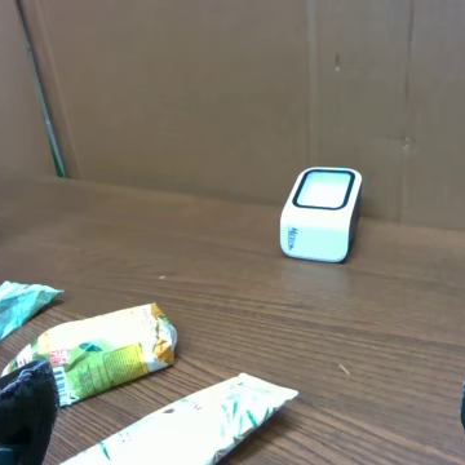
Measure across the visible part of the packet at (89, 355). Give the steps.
Real size ≈ 6.5 cm
Edge pixels: (76, 322), (103, 390)
Apparent size = √((103 − 76)² + (390 − 322)²) = 73 px
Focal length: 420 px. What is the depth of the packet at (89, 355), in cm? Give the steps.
Distance = focal length × real size / apparent size = 420 × 6.5 / 73 = 37.4 cm
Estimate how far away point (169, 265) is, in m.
0.564
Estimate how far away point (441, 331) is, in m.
0.396
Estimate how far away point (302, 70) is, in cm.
62.5
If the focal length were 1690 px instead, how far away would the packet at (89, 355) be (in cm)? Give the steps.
Distance = focal length × real size / apparent size = 1690 × 6.5 / 73 = 150.5 cm
